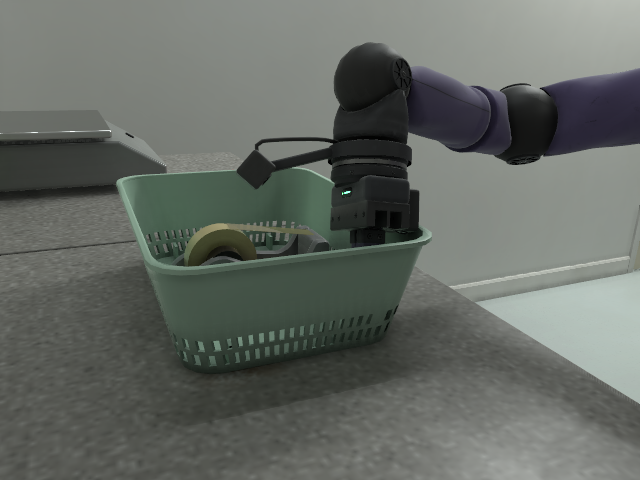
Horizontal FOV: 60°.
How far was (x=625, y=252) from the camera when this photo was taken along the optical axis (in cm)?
301.3

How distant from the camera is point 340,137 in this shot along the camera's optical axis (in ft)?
1.482

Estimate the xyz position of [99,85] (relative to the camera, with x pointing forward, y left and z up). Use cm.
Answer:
(171.6, 67.9, 47.6)

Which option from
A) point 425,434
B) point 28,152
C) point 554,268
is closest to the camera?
point 425,434

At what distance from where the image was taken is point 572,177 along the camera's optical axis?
2.676 m

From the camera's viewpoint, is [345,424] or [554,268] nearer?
[345,424]

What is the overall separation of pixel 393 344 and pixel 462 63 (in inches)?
78.59

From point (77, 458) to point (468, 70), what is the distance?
7.266 ft

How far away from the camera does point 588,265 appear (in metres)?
2.901

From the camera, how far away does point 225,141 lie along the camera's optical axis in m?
1.930

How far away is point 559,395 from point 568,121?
0.295m

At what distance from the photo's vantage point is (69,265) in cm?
61.8

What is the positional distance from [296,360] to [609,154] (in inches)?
108.45

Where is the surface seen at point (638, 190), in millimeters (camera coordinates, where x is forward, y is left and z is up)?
(2903, -1660, 258)

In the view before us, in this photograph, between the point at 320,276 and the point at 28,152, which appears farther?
the point at 28,152

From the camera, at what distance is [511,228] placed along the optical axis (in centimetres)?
261.3

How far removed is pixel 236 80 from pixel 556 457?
1.735 meters

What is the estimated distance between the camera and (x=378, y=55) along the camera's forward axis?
44.1cm

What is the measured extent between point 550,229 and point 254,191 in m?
2.374

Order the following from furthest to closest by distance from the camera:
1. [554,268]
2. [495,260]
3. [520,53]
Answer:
[554,268]
[495,260]
[520,53]

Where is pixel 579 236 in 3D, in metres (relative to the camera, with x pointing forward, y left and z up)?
(2.823, -1.315, 0.018)

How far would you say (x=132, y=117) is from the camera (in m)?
1.783

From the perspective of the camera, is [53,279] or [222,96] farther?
[222,96]
